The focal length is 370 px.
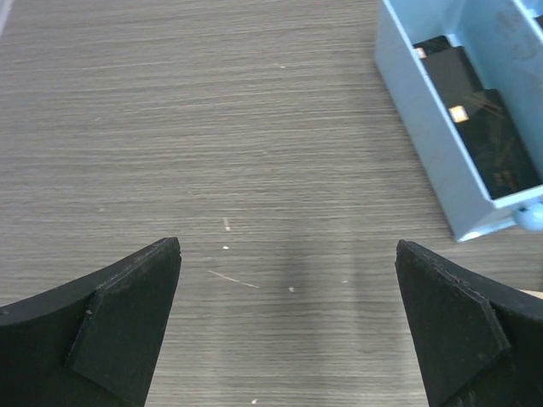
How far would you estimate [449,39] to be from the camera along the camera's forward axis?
28.8cm

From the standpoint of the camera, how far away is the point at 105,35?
0.358m

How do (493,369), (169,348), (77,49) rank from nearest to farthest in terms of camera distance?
(493,369), (169,348), (77,49)

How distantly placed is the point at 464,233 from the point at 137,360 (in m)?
0.198

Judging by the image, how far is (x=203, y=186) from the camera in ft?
0.937

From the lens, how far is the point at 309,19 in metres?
0.329

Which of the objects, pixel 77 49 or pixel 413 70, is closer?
pixel 413 70

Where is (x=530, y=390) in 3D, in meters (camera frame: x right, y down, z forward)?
(0.048, 0.034, 0.064)

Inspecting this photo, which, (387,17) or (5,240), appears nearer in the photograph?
(387,17)

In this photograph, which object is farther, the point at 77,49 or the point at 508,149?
the point at 77,49

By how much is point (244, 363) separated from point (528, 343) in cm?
20.0

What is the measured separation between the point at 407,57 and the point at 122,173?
22.7 cm

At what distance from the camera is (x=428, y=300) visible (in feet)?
0.367

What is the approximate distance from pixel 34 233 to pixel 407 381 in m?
0.288

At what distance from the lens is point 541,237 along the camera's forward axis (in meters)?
0.234

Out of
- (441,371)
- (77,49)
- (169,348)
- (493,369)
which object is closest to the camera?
(493,369)

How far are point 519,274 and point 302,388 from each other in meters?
0.158

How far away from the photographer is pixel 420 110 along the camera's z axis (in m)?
0.231

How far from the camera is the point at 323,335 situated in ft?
0.771

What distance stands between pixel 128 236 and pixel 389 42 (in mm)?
234

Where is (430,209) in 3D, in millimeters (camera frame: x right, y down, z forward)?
(113, 5, 252)

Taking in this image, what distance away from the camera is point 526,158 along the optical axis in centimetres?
23.1

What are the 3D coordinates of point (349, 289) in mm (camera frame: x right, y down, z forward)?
(53, 58, 242)
